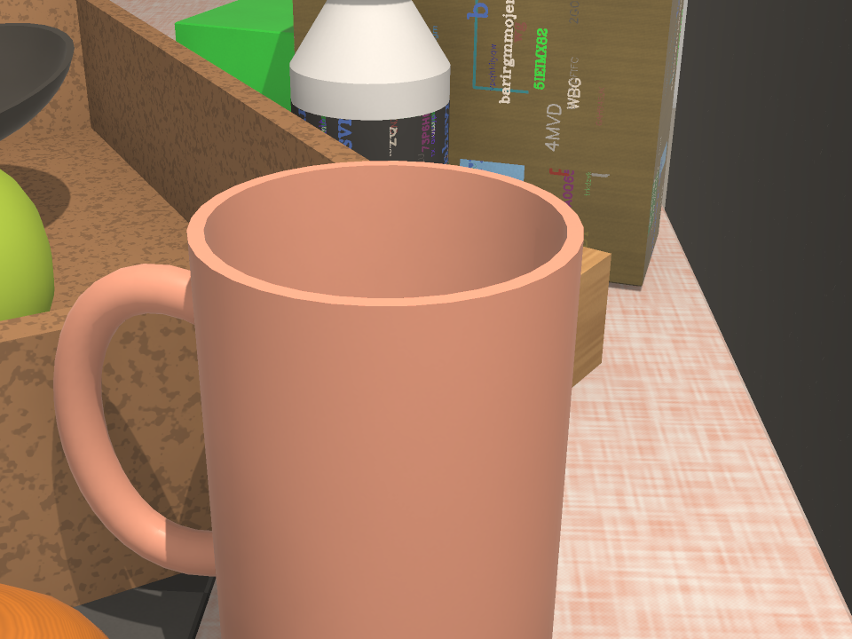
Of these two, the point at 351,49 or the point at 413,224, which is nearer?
the point at 413,224

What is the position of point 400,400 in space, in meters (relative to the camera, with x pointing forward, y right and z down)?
(0.187, -0.004, 0.013)

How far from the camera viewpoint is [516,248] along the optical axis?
0.775 ft

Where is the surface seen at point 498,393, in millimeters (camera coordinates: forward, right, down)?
(193, 12, 13)

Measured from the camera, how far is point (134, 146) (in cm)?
55.2

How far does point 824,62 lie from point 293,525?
0.813m

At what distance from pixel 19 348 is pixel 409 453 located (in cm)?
9.8

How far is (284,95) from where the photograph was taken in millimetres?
584

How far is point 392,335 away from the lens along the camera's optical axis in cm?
18.2

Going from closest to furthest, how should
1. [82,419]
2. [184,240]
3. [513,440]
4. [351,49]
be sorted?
[513,440], [82,419], [351,49], [184,240]

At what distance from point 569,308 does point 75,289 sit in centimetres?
28.1

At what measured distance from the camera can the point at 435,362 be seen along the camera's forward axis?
18.5cm

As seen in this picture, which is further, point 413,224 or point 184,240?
point 184,240

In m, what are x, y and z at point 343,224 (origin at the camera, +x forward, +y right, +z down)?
(0.246, -0.018, -0.020)

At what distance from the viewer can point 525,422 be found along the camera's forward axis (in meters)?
0.200

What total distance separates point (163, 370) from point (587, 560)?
0.390ft

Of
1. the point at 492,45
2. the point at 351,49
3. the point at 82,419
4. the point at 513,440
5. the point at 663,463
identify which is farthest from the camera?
the point at 492,45

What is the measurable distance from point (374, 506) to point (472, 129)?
26.5cm

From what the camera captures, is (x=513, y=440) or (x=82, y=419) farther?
(x=82, y=419)

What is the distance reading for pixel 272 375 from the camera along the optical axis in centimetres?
19.0

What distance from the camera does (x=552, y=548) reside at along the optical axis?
0.742 feet

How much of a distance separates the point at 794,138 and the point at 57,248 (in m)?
0.697

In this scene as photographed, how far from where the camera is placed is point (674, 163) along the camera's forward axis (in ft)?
4.900
